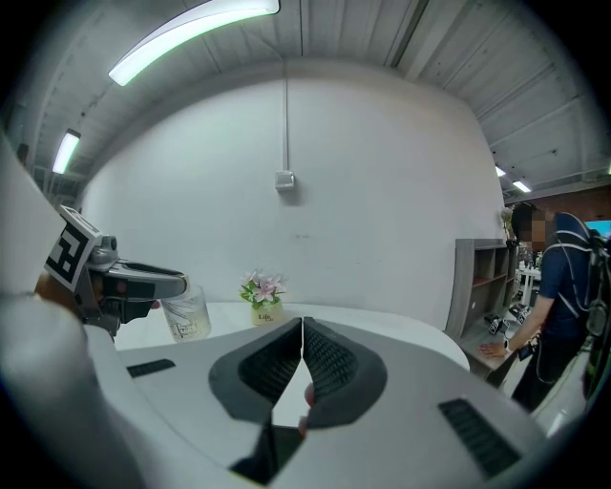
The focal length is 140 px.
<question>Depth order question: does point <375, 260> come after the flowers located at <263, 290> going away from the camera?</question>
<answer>yes</answer>
